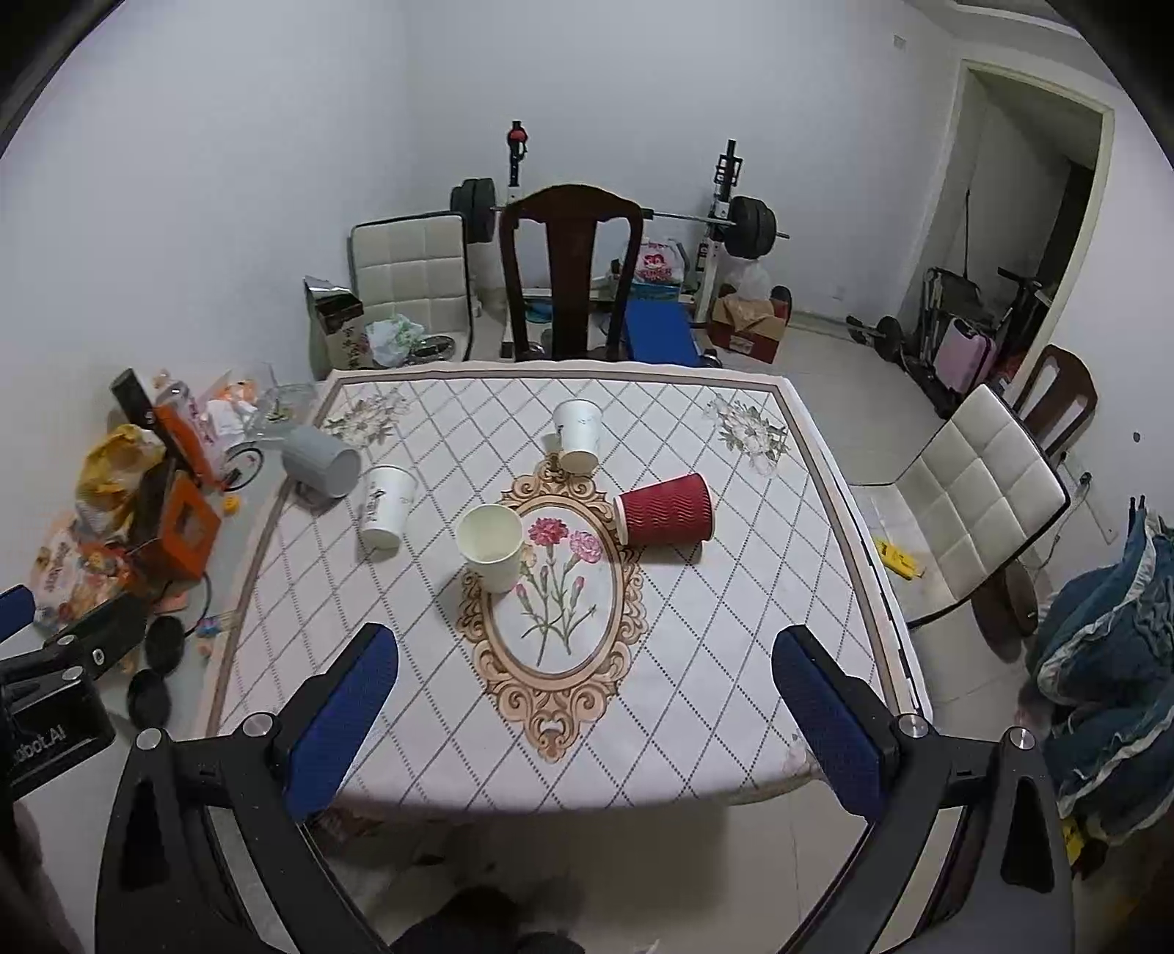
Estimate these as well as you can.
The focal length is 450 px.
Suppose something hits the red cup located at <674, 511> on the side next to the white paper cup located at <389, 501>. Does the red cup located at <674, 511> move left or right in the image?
Right
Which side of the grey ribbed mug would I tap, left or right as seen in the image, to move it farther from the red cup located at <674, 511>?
Right
